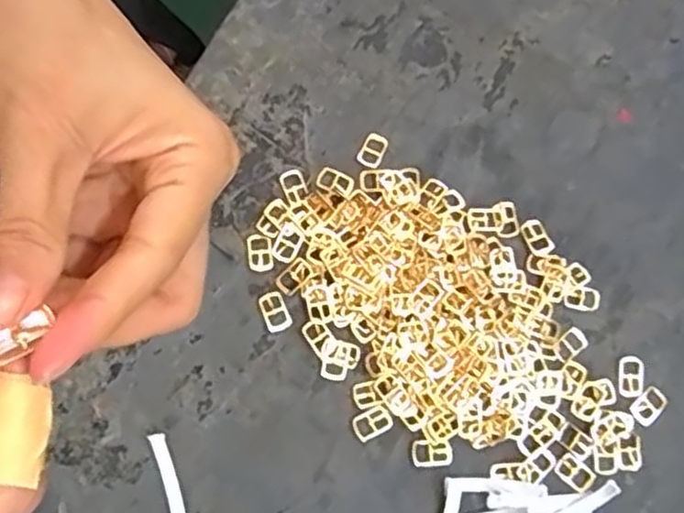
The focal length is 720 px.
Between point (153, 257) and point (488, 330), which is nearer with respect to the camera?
point (153, 257)

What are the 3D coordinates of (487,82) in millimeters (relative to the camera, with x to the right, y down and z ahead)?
(77, -92, 381)

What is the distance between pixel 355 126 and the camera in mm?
371

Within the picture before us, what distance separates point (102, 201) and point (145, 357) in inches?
4.89

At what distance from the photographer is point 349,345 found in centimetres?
34.0

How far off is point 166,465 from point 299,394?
67 mm

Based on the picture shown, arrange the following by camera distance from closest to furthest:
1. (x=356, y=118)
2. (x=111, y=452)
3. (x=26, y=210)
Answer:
(x=26, y=210) < (x=111, y=452) < (x=356, y=118)

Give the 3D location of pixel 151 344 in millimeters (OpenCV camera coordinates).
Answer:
(-89, 41, 337)

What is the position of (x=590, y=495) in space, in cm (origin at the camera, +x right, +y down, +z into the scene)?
(11.3, 10.8, 32.6)

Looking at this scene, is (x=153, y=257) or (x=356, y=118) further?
(x=356, y=118)

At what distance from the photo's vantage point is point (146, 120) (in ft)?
0.668

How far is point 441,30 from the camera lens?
38.8cm

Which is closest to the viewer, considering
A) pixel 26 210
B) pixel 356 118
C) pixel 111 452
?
pixel 26 210

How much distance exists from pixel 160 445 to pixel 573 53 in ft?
0.950

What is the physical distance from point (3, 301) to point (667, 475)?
0.978 feet

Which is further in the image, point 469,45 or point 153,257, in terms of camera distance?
point 469,45

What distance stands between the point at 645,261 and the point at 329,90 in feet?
0.601

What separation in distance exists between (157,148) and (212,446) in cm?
16.9

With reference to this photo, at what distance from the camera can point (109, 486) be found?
32.0 cm

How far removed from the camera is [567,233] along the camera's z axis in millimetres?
363

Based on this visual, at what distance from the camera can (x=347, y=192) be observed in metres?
0.360

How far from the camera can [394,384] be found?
33.5cm

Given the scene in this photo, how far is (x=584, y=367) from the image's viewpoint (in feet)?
1.122
